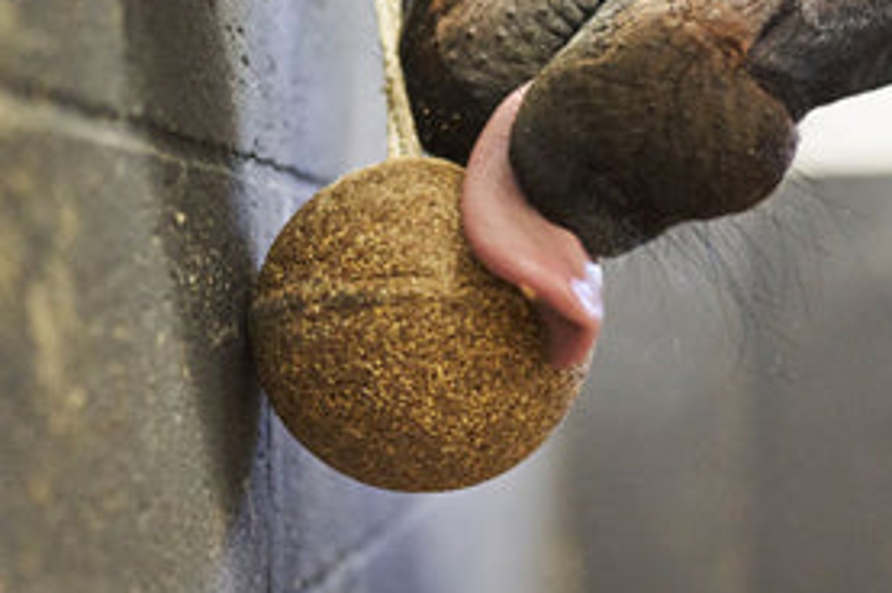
1. What's the minimum gripper opening that fits around the hanging treat ball? Reply in plain English.
Close to 9.8 centimeters.
2. What's the distance to the hanging treat ball from the camera position? Reply in plain English.
57.9 centimeters, roughly.
